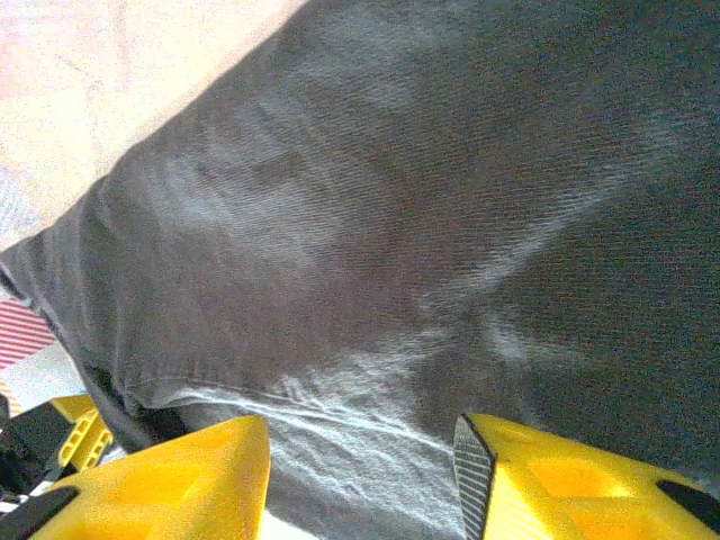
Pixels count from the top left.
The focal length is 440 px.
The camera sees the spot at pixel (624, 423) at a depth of 3.9 in.
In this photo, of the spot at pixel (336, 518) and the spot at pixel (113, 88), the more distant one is the spot at pixel (336, 518).
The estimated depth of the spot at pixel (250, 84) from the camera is 5.1 in.
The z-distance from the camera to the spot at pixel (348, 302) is 5.7 in.
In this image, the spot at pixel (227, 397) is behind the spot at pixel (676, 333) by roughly 4.8 in.
